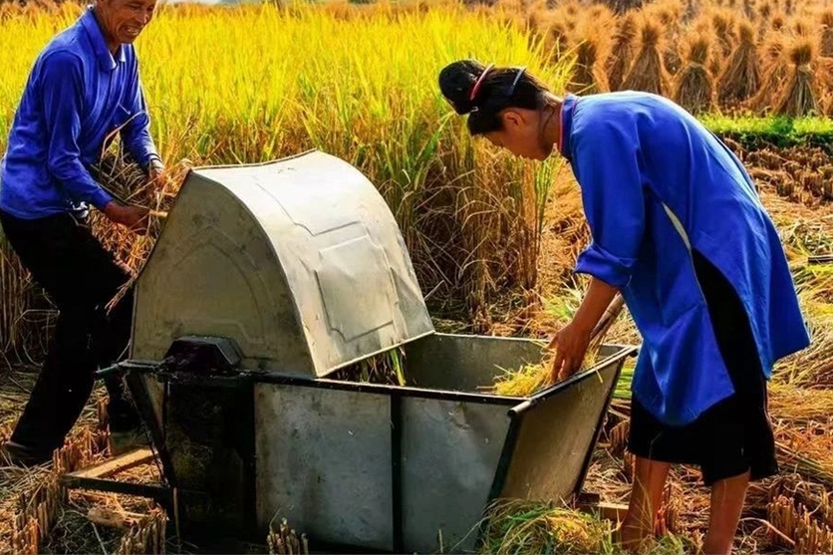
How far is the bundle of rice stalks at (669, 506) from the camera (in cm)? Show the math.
Endpoints: (668, 483), (671, 533)
Actual span: about 14.0 cm
Span in the image = sqrt((671 - 668)^2 + (533 - 483)^2) = 50 px
Focal length: about 1280 px
Depth = focal length * actual span / span in the image = 1280 * 14.0 / 50 = 358.4 cm
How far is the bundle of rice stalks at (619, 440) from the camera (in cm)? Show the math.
Endpoints: (621, 420), (619, 457)
Actual span: about 12.4 cm
Span in the image = sqrt((621 - 619)^2 + (457 - 420)^2) = 37 px
Depth = focal length * actual span / span in the image = 1280 * 12.4 / 37 = 429.0 cm
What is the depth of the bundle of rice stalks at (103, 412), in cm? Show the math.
Endpoints: (102, 392), (103, 432)
Actual span: about 14.2 cm
Span in the image = sqrt((103 - 102)^2 + (432 - 392)^2) = 40 px
Depth = focal length * actual span / span in the image = 1280 * 14.2 / 40 = 454.4 cm
